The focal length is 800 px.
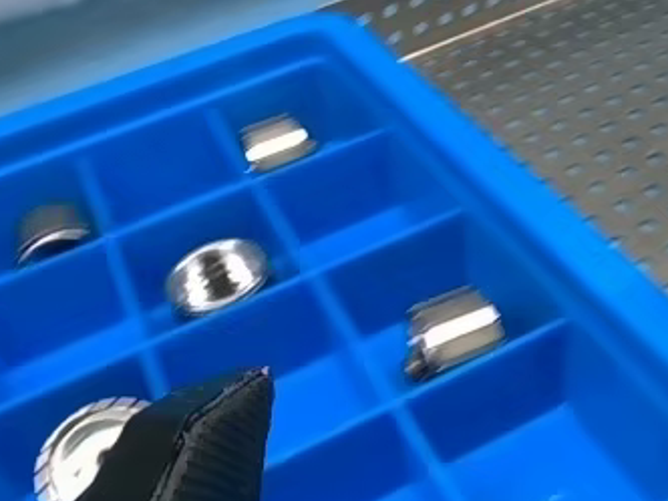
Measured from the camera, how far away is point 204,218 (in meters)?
0.285

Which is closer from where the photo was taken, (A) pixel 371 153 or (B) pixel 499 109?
(A) pixel 371 153

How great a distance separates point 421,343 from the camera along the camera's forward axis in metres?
0.218

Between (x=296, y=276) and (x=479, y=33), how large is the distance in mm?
239

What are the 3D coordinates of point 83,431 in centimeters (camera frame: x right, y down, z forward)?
(-6.5, 4.8, 21.6)

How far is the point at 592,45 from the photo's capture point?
1.292 feet

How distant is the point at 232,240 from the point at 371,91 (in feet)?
0.244

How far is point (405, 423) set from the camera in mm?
199

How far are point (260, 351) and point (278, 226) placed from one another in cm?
4.6

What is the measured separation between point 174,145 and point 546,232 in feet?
0.580

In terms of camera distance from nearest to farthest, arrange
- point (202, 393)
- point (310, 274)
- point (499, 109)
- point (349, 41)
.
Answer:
point (202, 393) → point (310, 274) → point (349, 41) → point (499, 109)

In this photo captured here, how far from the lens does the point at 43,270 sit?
273mm

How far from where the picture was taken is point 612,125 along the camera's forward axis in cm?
34.0

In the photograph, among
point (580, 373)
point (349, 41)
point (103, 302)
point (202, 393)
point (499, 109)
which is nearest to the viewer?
point (202, 393)

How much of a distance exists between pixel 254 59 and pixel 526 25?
0.169m

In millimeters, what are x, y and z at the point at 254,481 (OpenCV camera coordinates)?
(-9, 28, 96)

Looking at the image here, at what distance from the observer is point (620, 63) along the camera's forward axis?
376 mm

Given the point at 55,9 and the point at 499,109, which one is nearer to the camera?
the point at 499,109

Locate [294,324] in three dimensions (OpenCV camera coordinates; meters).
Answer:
(-0.012, 0.023, 0.249)

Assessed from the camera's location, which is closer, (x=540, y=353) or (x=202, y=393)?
(x=202, y=393)

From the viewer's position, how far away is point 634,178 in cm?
30.9

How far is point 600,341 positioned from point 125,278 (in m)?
0.156

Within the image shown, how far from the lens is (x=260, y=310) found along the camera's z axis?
244mm
